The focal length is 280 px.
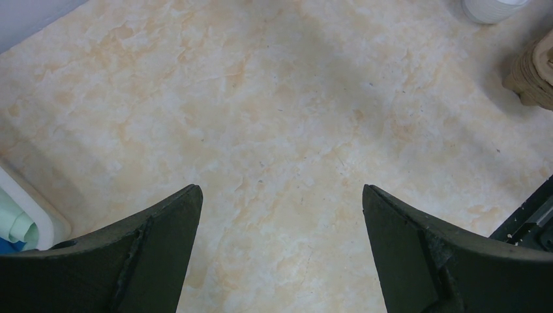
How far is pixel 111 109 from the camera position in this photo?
43.3 cm

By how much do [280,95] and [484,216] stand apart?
0.375 metres

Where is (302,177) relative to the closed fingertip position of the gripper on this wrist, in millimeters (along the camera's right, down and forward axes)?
(33, 12, 285)

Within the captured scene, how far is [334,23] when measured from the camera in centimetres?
47.8

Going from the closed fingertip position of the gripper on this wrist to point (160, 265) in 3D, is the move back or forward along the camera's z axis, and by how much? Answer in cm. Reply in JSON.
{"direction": "back", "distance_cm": 5.0}

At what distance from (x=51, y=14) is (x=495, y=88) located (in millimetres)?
740

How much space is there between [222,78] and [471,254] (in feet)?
1.433

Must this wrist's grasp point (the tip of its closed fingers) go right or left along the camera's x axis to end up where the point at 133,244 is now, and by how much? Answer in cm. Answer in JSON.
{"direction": "left", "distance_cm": 4.3}

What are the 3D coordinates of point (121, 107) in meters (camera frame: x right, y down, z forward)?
(-0.248, -0.077, 0.435)

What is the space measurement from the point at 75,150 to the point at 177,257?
1.338 ft

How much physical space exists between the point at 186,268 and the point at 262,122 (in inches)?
13.11

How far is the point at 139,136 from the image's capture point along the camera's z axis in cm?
42.9

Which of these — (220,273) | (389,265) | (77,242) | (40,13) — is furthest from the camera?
(40,13)

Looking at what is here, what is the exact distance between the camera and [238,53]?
1.508 feet

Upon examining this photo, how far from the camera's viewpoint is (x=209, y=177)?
1.396 feet

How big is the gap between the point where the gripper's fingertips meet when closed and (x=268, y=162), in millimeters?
286

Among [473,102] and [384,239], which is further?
[473,102]

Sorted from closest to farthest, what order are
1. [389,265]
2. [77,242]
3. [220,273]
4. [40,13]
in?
[77,242] < [389,265] < [220,273] < [40,13]

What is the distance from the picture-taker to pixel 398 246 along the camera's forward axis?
0.103 meters

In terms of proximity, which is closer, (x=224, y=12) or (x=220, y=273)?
(x=220, y=273)

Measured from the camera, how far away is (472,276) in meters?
0.064

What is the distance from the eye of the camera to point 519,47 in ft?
1.614

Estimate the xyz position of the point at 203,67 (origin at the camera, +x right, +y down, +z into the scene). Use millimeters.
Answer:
(-126, -143, 453)

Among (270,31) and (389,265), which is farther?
(270,31)

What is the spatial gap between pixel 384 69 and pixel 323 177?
212 millimetres

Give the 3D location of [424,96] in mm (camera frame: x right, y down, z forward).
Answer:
(240, -100, 467)

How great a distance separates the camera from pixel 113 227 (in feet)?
0.299
